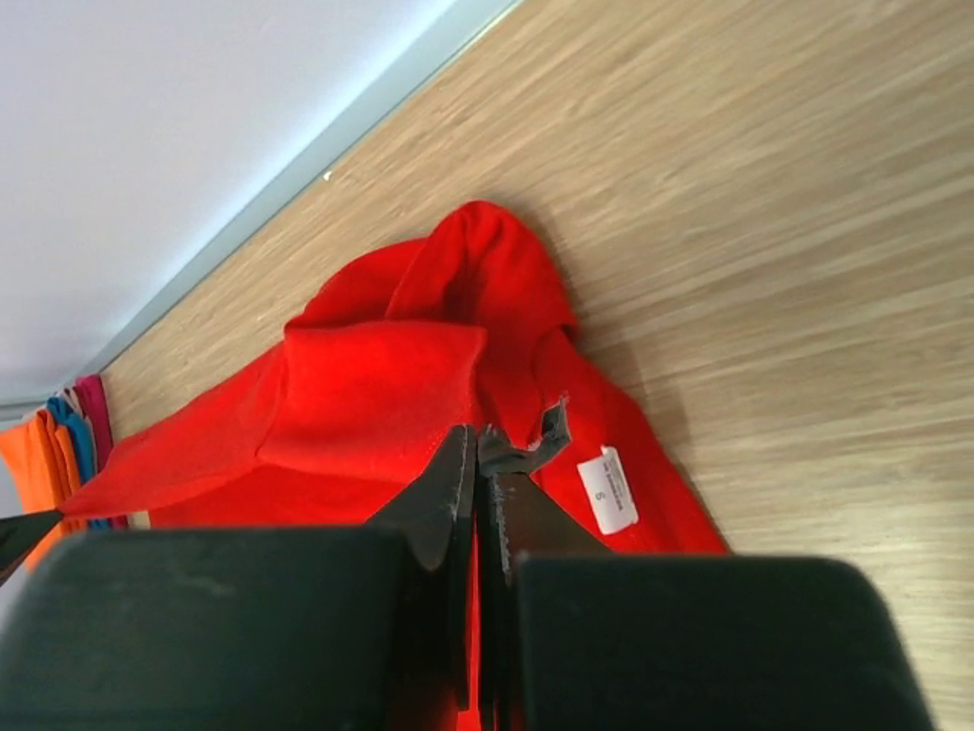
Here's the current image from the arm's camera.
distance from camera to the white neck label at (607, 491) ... 8 inches
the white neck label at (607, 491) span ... 1 inch
